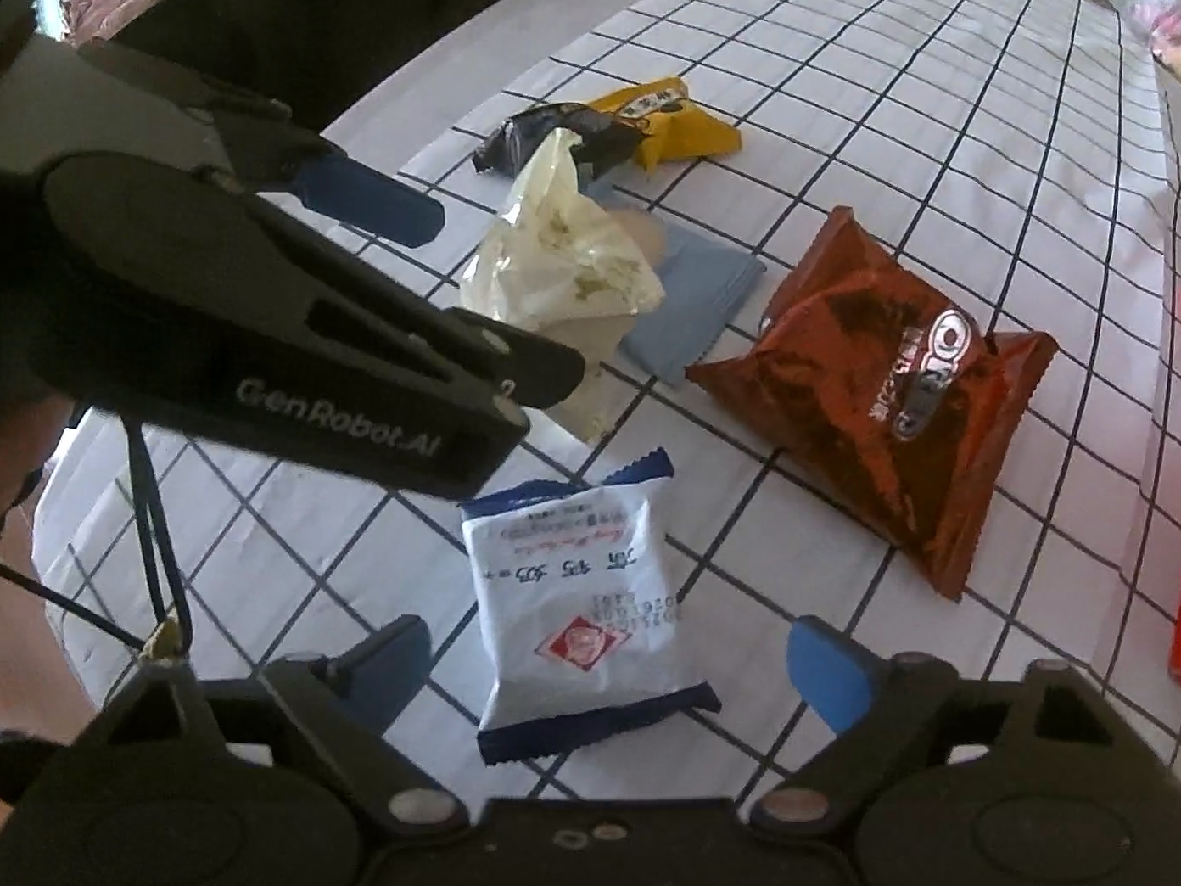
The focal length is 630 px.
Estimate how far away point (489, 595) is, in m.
0.16
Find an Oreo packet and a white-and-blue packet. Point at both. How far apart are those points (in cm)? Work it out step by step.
Oreo packet: pixel (889, 383), depth ≈ 16.3 cm
White-and-blue packet: pixel (579, 603), depth ≈ 16.1 cm
Offset across the image ≈ 10.4 cm
Depth offset = 16.3 - 16.1 = 0.2 cm
Total distance = sqrt(offset across the image^2 + depth offset^2) = sqrt(10.4^2 + 0.2^2) = 10.4 cm
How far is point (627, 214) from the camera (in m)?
0.22
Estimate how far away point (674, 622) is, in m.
0.16
